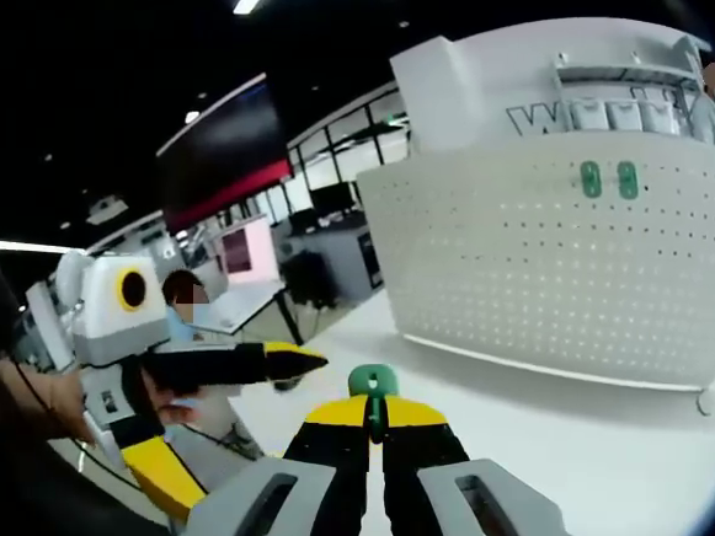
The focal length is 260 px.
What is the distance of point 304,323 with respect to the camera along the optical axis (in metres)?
2.610

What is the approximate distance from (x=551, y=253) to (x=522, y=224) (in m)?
0.058

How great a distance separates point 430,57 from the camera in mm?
2025

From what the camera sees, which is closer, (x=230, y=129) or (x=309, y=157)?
(x=230, y=129)

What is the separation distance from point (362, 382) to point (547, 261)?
0.308 metres

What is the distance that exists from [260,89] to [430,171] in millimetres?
564

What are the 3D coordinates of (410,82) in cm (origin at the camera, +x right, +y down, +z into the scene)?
(54.8, -207.6, 233.2)

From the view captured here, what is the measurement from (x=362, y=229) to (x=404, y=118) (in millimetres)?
2097

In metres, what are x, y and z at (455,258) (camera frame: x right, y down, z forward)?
(0.157, -0.015, 0.396)

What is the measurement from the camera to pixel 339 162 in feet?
14.917

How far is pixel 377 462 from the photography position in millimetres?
298

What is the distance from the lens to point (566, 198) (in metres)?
0.233

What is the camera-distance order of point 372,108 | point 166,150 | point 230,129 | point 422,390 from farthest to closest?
1. point 372,108
2. point 166,150
3. point 230,129
4. point 422,390

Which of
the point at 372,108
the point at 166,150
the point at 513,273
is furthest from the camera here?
the point at 372,108

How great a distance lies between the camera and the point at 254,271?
2.867ft

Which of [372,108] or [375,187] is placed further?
[372,108]

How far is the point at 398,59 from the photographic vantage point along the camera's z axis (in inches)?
89.23

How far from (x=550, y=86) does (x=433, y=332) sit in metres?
2.707

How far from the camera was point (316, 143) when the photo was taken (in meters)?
4.679

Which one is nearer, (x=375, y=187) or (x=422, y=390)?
(x=422, y=390)

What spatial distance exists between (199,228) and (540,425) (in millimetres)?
5052

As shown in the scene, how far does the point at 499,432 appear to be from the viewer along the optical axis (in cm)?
27.6

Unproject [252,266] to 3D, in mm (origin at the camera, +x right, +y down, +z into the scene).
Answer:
(-372, -8, 875)
